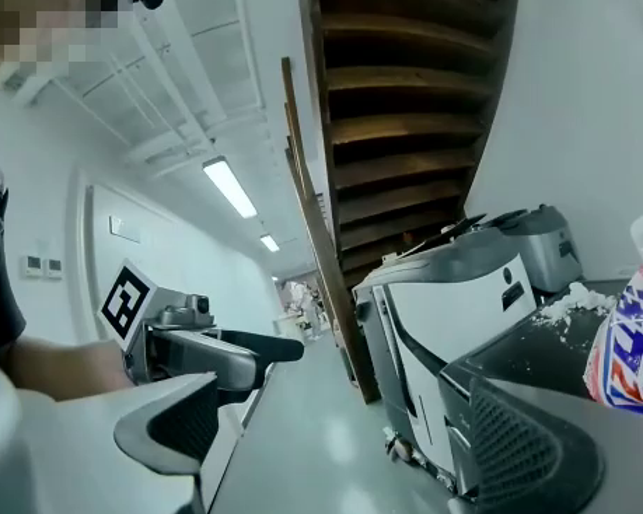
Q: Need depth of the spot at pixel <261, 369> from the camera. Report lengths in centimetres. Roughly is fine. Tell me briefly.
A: The estimated depth of the spot at pixel <261, 369> from the camera is 12 cm.
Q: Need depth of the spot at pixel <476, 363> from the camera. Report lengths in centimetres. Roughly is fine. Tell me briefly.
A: The estimated depth of the spot at pixel <476, 363> from the camera is 28 cm.
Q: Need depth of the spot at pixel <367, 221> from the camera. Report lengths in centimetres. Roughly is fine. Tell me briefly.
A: The estimated depth of the spot at pixel <367, 221> from the camera is 169 cm.
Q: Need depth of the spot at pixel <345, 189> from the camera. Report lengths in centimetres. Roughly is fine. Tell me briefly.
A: The estimated depth of the spot at pixel <345, 189> from the camera is 134 cm.
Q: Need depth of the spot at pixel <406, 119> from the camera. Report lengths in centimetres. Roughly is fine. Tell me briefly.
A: The estimated depth of the spot at pixel <406, 119> from the camera is 112 cm.
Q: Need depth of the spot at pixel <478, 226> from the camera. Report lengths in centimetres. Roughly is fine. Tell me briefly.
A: The estimated depth of the spot at pixel <478, 226> from the camera is 59 cm.
